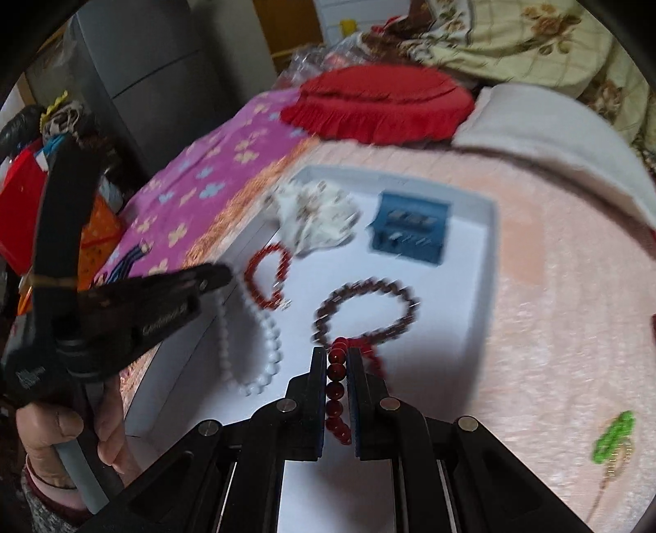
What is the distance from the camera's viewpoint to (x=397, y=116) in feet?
0.902

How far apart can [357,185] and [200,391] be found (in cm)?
25.2

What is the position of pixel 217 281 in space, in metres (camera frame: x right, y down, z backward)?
(-0.084, -0.007, -0.176)

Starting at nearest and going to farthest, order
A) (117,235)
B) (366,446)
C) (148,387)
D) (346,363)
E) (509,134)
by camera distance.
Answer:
1. (366,446)
2. (346,363)
3. (148,387)
4. (509,134)
5. (117,235)

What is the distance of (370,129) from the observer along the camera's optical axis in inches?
11.98

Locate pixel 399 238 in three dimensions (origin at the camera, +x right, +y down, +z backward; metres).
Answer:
(0.055, -0.042, -0.194)

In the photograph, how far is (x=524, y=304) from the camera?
164mm

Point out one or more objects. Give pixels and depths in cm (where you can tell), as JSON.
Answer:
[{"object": "dark red bead string", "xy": [338, 394]}, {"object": "white beads", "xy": [263, 349], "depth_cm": 18.6}, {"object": "dark bracelet", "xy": [369, 312]}]

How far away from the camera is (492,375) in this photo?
145mm

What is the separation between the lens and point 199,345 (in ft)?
0.661

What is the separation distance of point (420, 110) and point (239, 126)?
0.426 metres

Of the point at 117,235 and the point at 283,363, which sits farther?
the point at 117,235

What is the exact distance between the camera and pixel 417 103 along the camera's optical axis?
0.267m

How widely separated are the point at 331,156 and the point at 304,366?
0.935 feet

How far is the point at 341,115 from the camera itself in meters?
0.311

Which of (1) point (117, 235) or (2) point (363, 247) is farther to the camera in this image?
(1) point (117, 235)

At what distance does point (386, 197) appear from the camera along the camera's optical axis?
0.682 feet

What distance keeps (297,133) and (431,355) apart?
437 millimetres
